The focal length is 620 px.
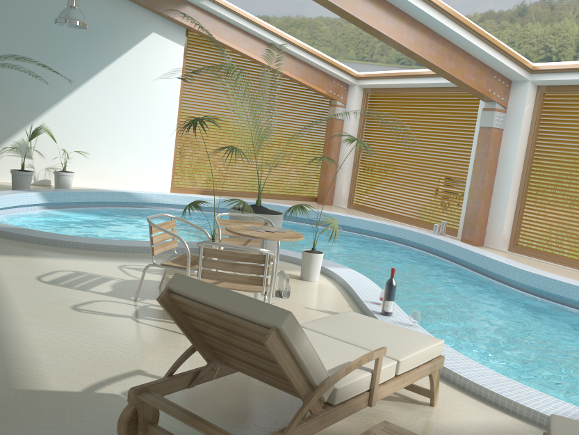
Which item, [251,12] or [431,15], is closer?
[431,15]

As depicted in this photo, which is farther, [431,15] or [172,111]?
[172,111]

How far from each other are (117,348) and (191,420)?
1709 millimetres

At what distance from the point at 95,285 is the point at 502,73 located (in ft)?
27.7

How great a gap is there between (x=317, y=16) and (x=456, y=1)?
4.38 meters

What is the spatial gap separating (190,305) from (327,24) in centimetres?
1899

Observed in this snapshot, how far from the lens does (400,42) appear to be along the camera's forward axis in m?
9.91

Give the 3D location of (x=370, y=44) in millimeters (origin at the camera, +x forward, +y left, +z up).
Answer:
(20240, -2636, 5624)

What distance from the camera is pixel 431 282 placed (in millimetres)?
9076

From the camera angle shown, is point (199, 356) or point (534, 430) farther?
point (199, 356)

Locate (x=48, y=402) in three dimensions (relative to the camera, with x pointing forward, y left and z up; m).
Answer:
(3.25, 1.29, -0.99)

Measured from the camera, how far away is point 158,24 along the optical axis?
1318cm

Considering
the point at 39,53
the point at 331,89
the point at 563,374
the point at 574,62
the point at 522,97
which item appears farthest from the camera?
the point at 331,89

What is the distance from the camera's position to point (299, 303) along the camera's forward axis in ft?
19.5

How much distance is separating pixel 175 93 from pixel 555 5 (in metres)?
11.3

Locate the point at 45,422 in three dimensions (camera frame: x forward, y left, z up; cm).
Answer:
(303, 122, -103)

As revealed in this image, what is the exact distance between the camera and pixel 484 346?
6.20 m

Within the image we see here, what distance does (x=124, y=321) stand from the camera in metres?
4.74

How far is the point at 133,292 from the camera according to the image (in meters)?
5.56

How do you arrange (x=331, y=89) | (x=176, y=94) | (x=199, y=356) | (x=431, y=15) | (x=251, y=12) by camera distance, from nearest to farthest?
(x=199, y=356), (x=431, y=15), (x=176, y=94), (x=331, y=89), (x=251, y=12)

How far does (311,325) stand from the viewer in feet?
12.5

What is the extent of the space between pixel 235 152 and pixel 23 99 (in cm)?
754

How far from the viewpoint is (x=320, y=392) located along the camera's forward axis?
2.70 metres
